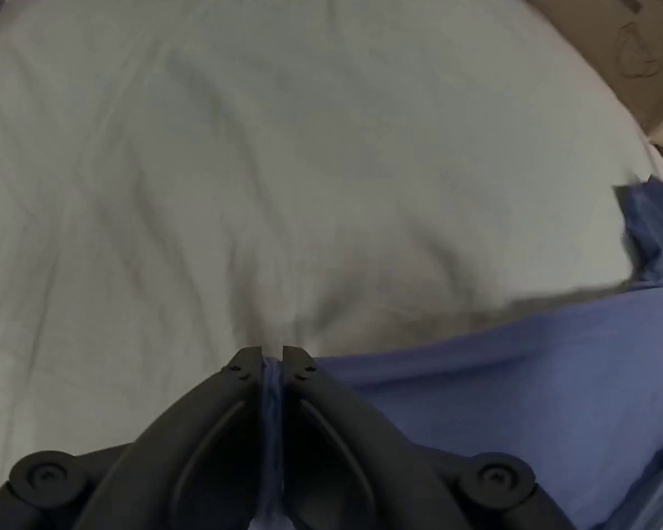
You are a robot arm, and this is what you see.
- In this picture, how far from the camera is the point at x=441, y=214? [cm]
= 21.0
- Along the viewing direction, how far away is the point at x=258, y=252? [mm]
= 175
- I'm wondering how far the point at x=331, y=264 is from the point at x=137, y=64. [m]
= 0.259
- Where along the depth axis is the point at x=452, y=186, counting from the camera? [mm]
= 221
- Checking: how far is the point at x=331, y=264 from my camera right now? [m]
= 0.182
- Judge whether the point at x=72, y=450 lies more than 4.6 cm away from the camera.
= Yes.
